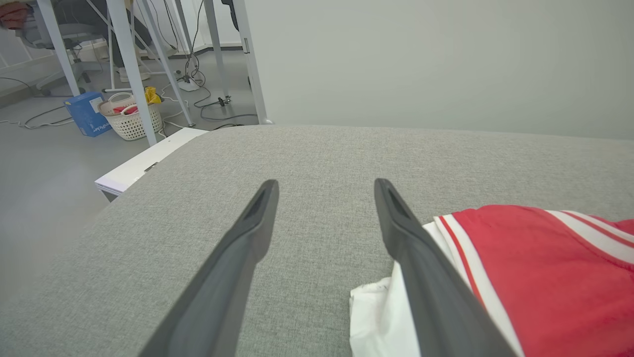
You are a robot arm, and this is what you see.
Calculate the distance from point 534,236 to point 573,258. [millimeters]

25 mm

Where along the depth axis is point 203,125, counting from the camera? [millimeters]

1286 mm

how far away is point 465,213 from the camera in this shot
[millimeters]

201 mm

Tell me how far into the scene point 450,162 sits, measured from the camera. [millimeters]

280 mm

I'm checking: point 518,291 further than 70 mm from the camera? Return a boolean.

True

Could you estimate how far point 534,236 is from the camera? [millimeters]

170 mm

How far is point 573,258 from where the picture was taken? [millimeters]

156 mm

